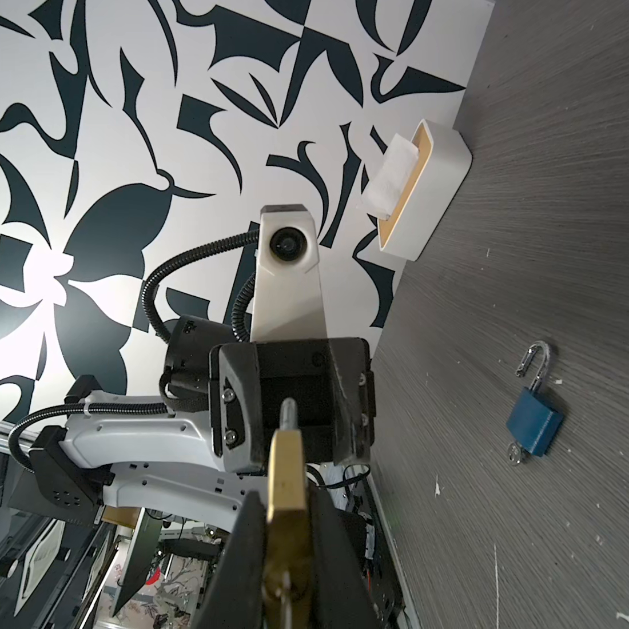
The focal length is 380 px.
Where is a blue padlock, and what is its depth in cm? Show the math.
Pixel: (534, 420)
Opposite edges: (528, 454), (548, 344)
Apparent span = √((548 - 528)² + (454 - 344)²) = 112 px
Real span ≈ 8.1 cm
Depth = focal length × real span / apparent span = 380 × 8.1 / 112 = 27.5 cm
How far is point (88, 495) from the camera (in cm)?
43.3
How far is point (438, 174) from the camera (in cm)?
53.8
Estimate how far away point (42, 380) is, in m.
0.780
